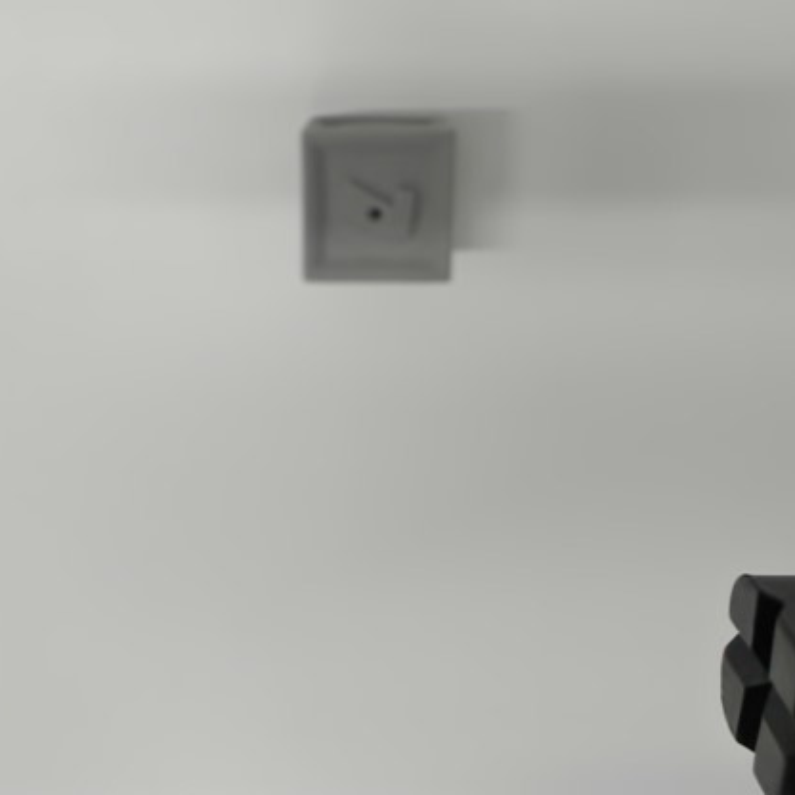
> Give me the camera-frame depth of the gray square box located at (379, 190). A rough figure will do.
roughly 346 millimeters
